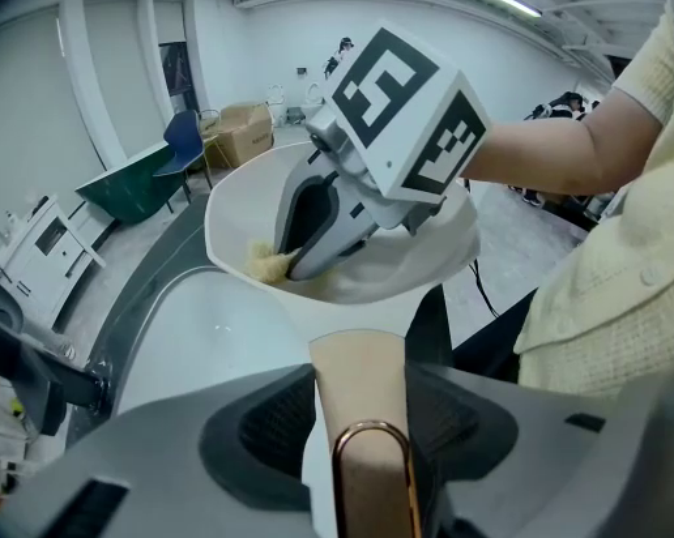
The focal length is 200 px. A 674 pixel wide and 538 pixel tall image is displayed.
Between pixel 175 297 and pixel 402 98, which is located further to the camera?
pixel 175 297

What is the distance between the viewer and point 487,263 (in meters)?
1.261

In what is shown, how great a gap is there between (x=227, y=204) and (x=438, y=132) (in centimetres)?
23.9

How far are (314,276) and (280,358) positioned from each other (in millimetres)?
130

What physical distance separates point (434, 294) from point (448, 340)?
6.2 centimetres

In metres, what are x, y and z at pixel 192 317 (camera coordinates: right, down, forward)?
(-0.209, 0.070, 0.249)

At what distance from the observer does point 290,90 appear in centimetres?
310.7

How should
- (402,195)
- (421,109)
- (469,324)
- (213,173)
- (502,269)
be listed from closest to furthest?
(421,109)
(402,195)
(469,324)
(502,269)
(213,173)

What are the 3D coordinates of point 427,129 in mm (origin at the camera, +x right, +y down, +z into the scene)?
(36, -57, 65)

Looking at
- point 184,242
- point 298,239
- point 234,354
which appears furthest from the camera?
point 184,242

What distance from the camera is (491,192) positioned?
188.1cm

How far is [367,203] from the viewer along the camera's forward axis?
122 millimetres

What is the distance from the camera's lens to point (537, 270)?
1.208 meters

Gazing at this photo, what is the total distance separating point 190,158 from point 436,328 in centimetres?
226.0

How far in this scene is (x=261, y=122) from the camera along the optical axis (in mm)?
2156

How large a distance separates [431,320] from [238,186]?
30.1cm

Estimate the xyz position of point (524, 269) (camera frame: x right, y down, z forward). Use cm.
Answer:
(154.2, 0.8, 121.9)

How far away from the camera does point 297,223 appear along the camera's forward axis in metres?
0.173

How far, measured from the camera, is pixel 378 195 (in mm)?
118

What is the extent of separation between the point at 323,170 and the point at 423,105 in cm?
9.2

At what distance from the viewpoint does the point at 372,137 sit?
8.2 cm

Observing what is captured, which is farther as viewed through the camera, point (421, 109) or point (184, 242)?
point (184, 242)
